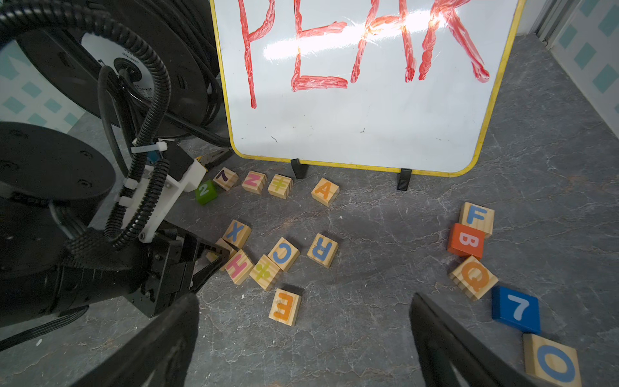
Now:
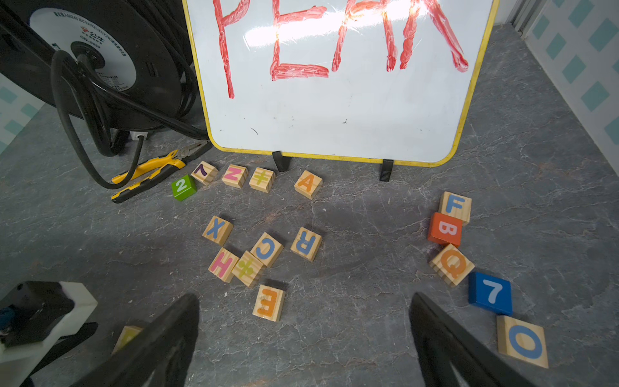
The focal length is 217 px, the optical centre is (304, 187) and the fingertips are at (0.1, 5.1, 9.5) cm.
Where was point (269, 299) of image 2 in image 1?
[285, 303]
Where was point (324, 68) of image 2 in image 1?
[343, 79]
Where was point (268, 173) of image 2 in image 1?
[286, 180]
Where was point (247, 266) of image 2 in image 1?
[264, 270]
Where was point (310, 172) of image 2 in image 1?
[327, 180]
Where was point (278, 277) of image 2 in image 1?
[294, 282]
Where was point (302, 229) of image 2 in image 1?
[318, 235]
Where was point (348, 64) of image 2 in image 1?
[367, 76]
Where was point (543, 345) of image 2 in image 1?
[576, 368]
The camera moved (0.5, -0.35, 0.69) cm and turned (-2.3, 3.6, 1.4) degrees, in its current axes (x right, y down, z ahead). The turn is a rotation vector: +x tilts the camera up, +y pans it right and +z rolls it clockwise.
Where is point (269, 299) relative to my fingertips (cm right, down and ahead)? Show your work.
Match in image 1: (285, 303)
Lens distortion: small
Without the rotation = (285, 303) rotated by (2.3, -3.6, -1.4) degrees = (274, 293)
Disparity in y = 293 - 299 = -6 px, too small to triangulate
Depth ~ 24.6 cm
Right of the camera ~ -3.9 cm
Down from the camera ~ 11.9 cm
Offset = (right, down, depth) - fingertips = (-3.9, 11.9, 24.6) - (0.1, 5.1, 9.5) = (-4.0, 6.8, 15.1) cm
Between the fingers? no
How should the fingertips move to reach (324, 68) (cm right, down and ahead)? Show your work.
Match in image 1: (343, 79)
Lens distortion: small
Without the rotation = (343, 79) rotated by (2.3, -3.6, -1.4) degrees = (327, 68)
Disparity in x = 327 - 324 = 3 px, too small to triangulate
Depth ~ 27.5 cm
Right of the camera ~ 2.6 cm
Down from the camera ~ -14.1 cm
Offset = (right, down, depth) - fingertips = (2.6, -14.1, 27.5) - (0.1, 5.1, 9.5) = (2.5, -19.2, 18.0) cm
Between the fingers? no
